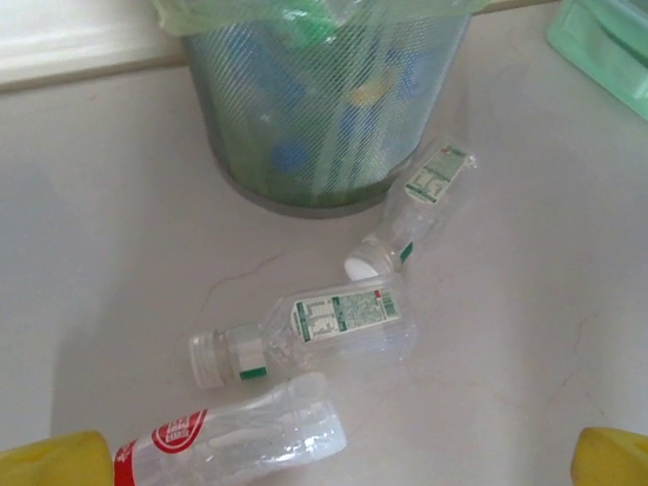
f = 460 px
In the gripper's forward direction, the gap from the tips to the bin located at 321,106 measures 0.287 metres.
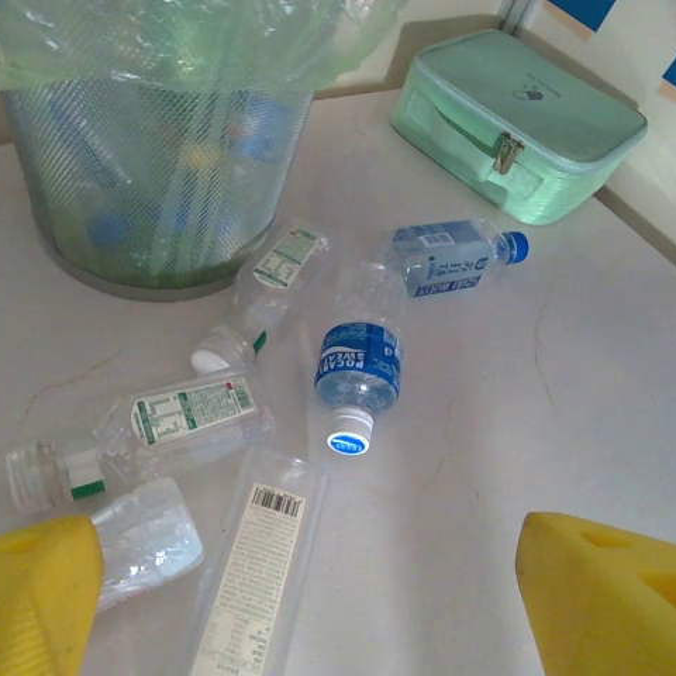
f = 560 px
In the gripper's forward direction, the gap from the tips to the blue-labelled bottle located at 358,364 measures 0.277 metres.
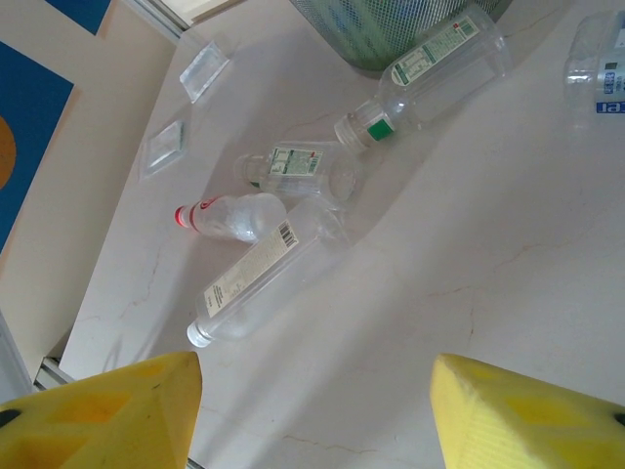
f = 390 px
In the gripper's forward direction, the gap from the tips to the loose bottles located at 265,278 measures 0.236 metres.
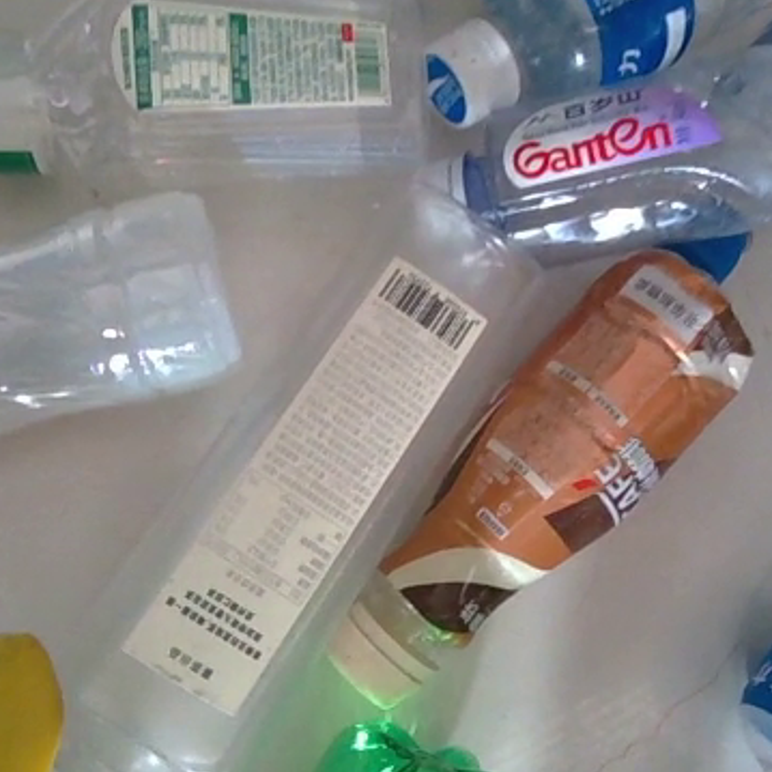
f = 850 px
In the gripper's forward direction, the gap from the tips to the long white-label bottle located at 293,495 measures 0.115 metres.
